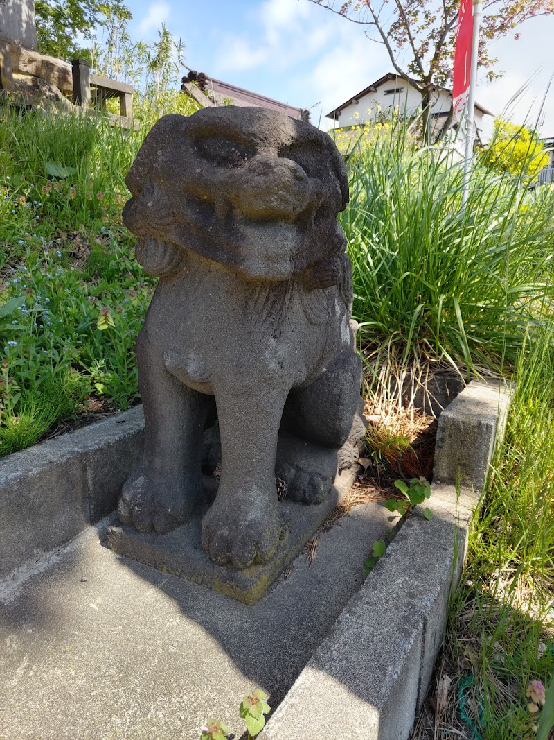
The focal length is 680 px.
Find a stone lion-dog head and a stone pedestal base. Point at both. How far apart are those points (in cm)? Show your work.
Stone lion-dog head: pixel (239, 195), depth ≈ 97.8 cm
Stone pedestal base: pixel (221, 576), depth ≈ 112.5 cm
Gap in the image plane ≈ 59.8 cm
Depth gap = 112.5 - 97.8 = 14.7 cm
Total distance = √(gap in the image plane² + depth gap²) = √(59.8² + 14.7²) = 61.6 cm
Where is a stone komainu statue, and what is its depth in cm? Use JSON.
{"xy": [241, 324], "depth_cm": 108.8}
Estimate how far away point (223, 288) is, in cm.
108.8
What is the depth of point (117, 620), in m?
1.084
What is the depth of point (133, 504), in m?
1.190
